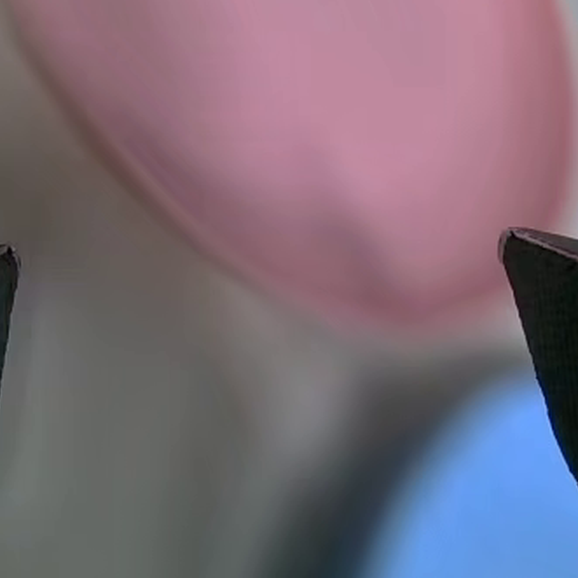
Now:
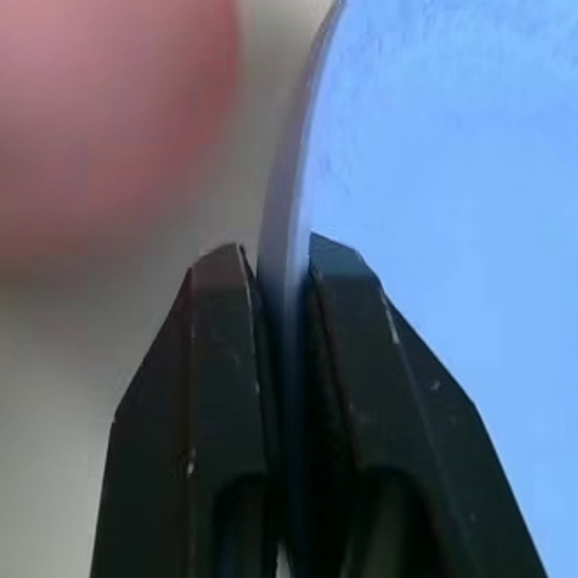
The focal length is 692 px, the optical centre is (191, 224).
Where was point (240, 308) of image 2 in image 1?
on the gripper
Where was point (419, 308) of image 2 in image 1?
out of view
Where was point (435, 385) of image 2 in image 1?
on the gripper
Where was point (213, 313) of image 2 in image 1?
on the gripper
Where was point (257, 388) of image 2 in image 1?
on the gripper
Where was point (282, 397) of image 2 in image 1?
on the gripper
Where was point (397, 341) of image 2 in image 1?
on the gripper
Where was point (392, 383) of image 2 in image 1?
on the gripper
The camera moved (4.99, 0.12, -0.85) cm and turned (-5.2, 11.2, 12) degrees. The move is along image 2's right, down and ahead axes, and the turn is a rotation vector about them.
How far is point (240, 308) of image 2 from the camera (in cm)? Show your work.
Same point in image 1: it moves with the camera, so can't triangulate
Depth by eye ≈ 7.4 cm
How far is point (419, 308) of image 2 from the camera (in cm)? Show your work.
Same point in image 1: out of view, so can't triangulate
Depth by eye ≈ 12.5 cm
